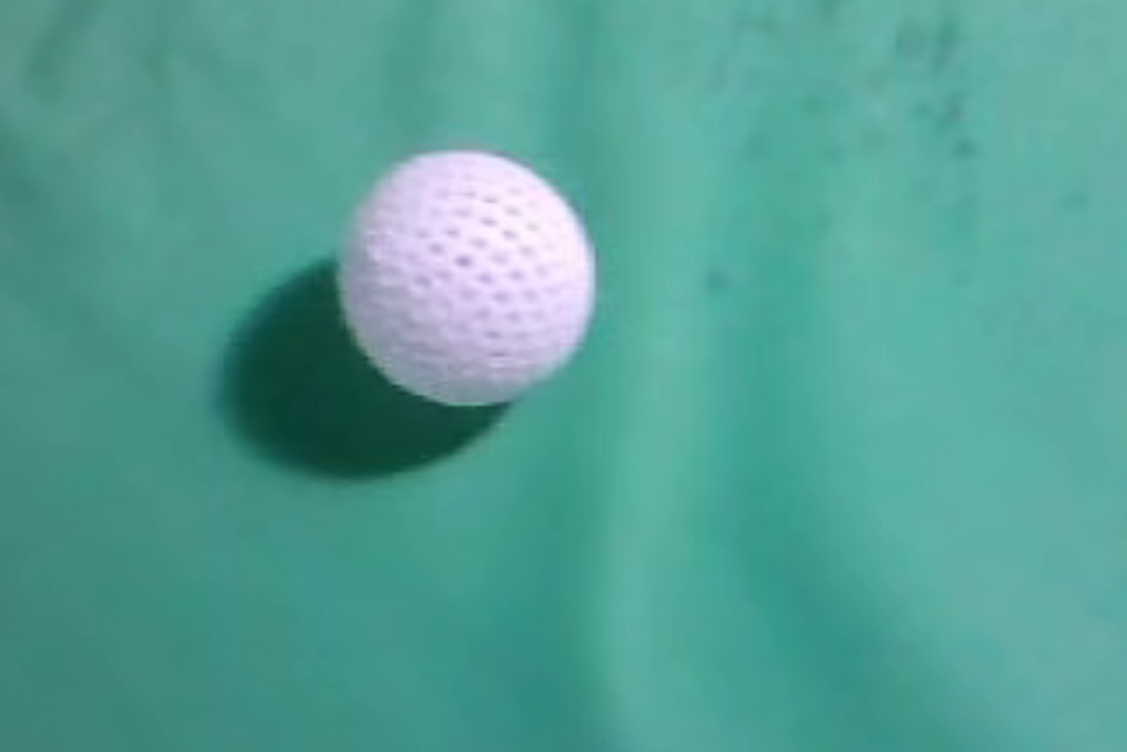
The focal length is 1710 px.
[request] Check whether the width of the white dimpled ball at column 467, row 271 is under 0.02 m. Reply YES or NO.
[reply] NO
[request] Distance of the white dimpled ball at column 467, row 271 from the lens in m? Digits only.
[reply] 0.252
